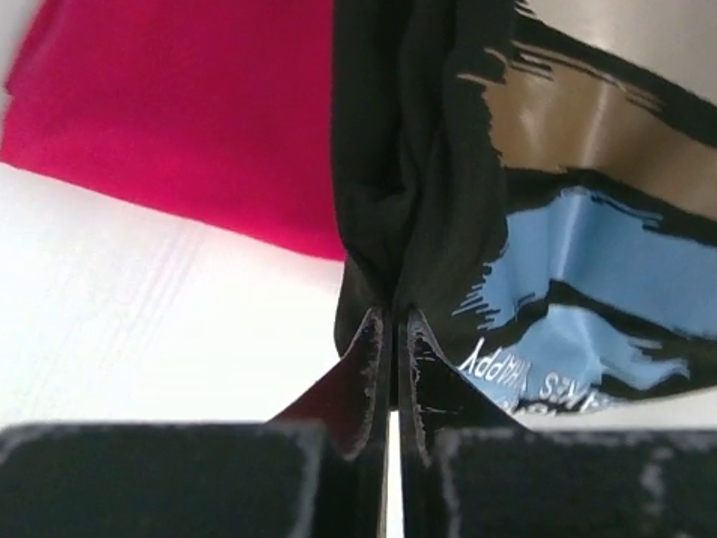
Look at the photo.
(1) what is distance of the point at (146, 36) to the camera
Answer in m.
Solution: 0.249
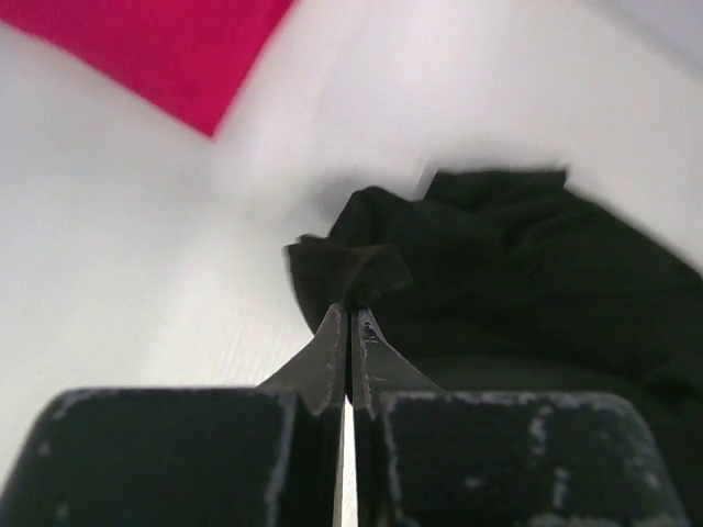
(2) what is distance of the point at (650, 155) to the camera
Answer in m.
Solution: 0.396
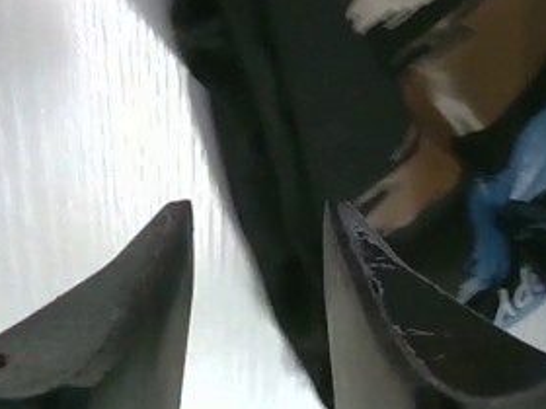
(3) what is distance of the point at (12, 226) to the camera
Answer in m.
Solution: 0.198
